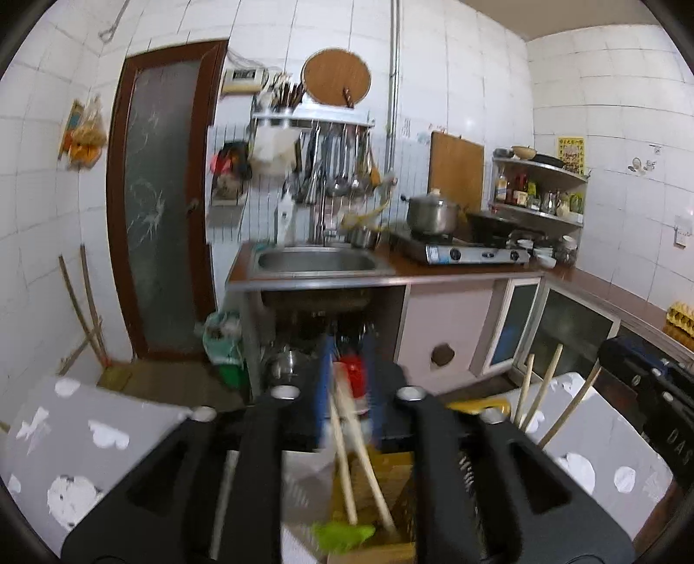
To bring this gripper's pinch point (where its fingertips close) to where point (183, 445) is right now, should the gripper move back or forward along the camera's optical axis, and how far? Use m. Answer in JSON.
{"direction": "back", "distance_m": 0.075}

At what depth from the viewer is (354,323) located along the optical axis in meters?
1.345

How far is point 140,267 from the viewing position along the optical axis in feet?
3.811

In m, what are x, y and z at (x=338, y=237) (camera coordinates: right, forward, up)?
(-0.046, 1.347, 0.199)

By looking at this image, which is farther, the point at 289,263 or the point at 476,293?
the point at 476,293

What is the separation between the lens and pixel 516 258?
116.5 centimetres

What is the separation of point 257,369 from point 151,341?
91.4 cm

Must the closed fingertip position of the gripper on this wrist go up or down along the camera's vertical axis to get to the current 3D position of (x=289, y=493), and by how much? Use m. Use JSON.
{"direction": "down", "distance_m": 0.192}

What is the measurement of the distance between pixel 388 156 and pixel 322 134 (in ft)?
1.239

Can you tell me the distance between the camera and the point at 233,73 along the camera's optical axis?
0.939 metres

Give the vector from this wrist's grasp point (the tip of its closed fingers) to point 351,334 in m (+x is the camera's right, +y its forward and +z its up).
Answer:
(0.025, 1.240, -0.266)

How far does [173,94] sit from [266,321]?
132.5cm

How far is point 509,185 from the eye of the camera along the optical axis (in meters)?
1.521

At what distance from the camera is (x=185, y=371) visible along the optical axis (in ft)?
4.267

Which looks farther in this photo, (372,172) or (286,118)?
(372,172)

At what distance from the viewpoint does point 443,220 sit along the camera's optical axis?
1.103 metres

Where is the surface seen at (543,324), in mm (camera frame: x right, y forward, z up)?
(1110, 1204, -273)

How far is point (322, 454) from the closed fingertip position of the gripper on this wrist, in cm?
21.7

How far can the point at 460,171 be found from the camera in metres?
1.461

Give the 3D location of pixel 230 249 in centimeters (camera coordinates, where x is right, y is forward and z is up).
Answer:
(-59.3, 126.5, 13.8)

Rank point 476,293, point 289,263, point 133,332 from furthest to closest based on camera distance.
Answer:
point 133,332 > point 476,293 > point 289,263

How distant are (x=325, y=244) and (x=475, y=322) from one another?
846mm

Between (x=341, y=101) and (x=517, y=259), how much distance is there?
3.942ft

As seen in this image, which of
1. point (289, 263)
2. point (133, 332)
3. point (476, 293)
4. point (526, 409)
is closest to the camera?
point (526, 409)

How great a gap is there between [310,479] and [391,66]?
1707 millimetres

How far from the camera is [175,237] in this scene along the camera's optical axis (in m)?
1.178

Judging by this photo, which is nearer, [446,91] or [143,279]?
[143,279]
